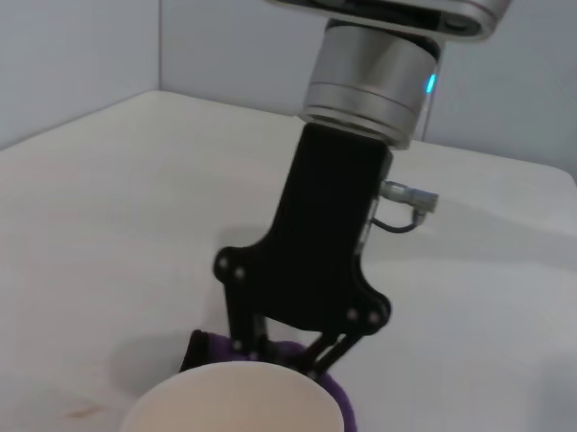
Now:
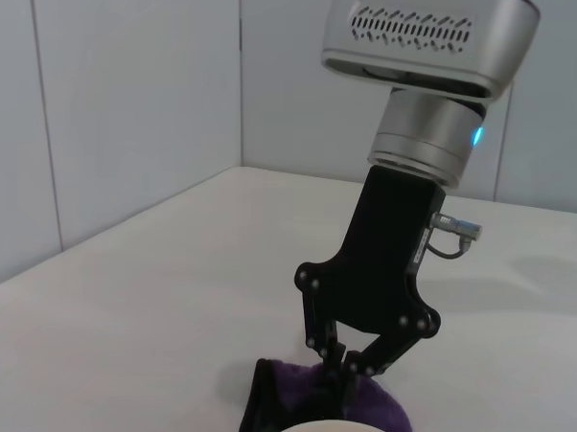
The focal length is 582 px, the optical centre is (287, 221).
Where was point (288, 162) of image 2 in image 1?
[210, 89]
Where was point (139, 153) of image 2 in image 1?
[37, 66]
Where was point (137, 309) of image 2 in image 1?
[30, 244]
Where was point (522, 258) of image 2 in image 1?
[449, 200]
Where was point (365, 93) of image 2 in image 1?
[297, 17]
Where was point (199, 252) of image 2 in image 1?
[107, 182]
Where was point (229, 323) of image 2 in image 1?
[139, 262]
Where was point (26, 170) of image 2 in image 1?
out of view
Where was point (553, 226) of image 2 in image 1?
[479, 169]
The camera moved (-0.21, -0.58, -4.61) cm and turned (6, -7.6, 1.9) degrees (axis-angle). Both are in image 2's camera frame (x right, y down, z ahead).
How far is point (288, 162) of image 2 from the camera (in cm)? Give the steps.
In image 1: (210, 89)
Lens distortion: small
Corrected for the turn = (210, 89) rotated by (-6, 7.6, -1.9) degrees = (285, 154)
Disparity in y = 154 - 162 = -8 px, too small to triangulate
Depth by eye ≈ 93.7 cm
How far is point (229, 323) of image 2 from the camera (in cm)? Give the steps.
In image 1: (139, 262)
Lens distortion: small
Corrected for the turn = (139, 262) rotated by (-6, 7.6, -1.9) degrees = (220, 326)
Disparity in x = 220 - 229 = -9 px, too small to triangulate
Depth by eye ≈ 50.3 cm
